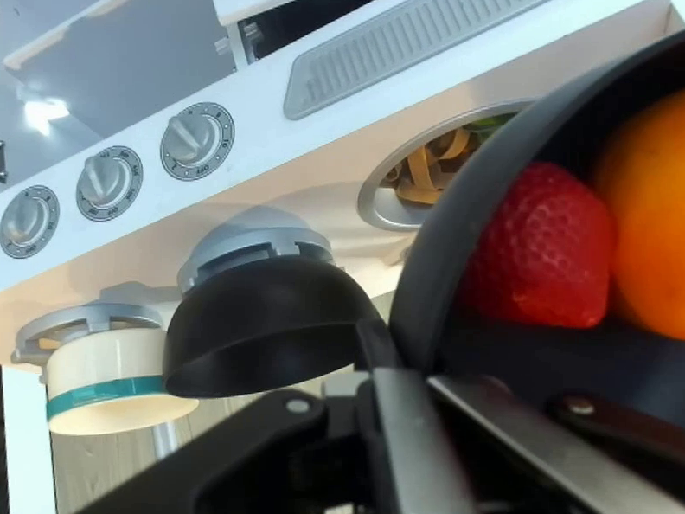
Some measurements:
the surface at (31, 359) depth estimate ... 520 millimeters
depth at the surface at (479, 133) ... 448 millimeters
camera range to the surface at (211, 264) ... 468 millimeters
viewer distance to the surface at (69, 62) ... 578 millimeters
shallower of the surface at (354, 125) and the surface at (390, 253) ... the surface at (354, 125)
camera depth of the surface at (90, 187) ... 444 millimeters
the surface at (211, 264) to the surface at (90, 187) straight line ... 104 millimeters
